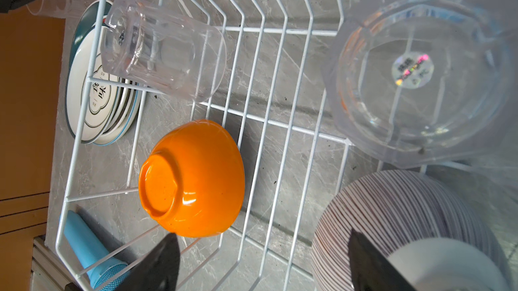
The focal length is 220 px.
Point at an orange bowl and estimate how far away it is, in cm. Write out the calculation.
Position in the image: (192, 171)
Opposite edges: (139, 181), (244, 176)
Size in pixels = √((244 − 139)² + (181 − 176)²) = 105 px
True size ≈ 10.1 cm
Depth = focal length × true size / size in pixels = 220 × 10.1 / 105 = 21.2 cm
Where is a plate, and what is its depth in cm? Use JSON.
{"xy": [103, 94], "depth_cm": 35.7}
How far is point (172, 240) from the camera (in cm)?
8.9
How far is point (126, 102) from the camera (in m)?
0.329
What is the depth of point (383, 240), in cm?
11.6
